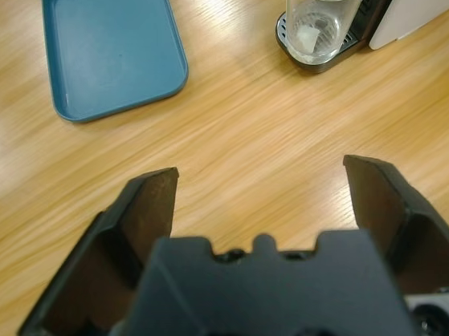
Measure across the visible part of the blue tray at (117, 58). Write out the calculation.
Physical span ≈ 17.5 cm
Opposite edges: (46, 53), (178, 35)
Span in the image = √((178 − 46)² + (53 − 35)²) = 133 px
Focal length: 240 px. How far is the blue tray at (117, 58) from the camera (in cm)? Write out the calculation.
Depth = focal length × physical span ÷ span in the image = 240 × 17.5 ÷ 133 = 31.6 cm
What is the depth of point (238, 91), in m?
0.296
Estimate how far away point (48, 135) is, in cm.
29.1
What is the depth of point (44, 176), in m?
0.282
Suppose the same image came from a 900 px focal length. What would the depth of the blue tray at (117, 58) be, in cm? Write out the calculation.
Depth = focal length × physical span ÷ span in the image = 900 × 17.5 ÷ 133 = 118.4 cm
